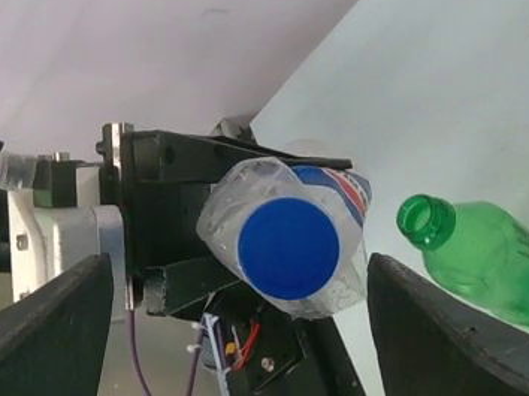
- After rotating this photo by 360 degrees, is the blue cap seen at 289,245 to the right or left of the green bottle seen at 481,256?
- Left
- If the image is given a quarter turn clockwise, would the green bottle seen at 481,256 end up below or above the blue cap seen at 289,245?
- Below
